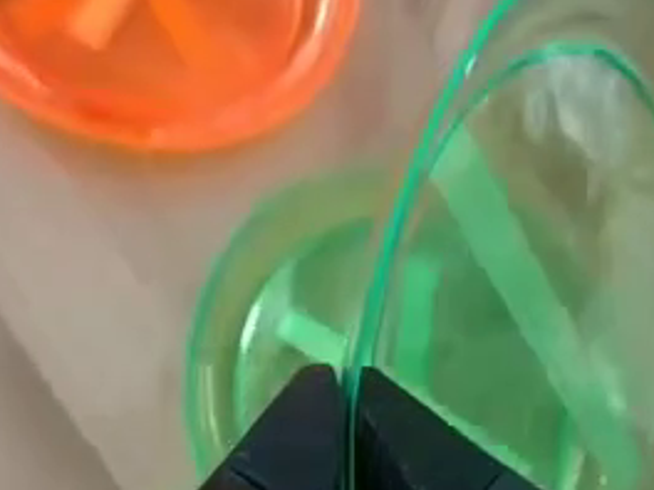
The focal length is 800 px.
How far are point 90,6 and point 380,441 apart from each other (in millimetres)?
251

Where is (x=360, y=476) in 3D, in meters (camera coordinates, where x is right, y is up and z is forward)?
(0.003, -0.025, 0.087)

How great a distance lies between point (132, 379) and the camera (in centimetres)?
25.6

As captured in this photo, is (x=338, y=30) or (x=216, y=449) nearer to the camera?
(x=216, y=449)

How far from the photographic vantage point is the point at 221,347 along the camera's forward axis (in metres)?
0.270

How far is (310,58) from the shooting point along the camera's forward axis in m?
0.309

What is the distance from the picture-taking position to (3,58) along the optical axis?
0.264m

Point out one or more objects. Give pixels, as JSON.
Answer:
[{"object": "green plate", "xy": [593, 258]}]

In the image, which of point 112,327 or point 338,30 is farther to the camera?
point 338,30

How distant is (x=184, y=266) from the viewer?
0.275 meters

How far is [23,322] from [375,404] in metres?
0.191

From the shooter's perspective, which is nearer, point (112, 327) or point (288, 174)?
point (112, 327)

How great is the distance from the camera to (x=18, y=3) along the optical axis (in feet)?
0.915

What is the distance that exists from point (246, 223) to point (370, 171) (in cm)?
5.7

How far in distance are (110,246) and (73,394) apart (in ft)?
0.168

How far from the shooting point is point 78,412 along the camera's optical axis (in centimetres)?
24.8

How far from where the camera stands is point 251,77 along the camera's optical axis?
0.301 metres

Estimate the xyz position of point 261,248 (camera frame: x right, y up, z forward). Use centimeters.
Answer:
(-2.4, -0.1, 28.7)
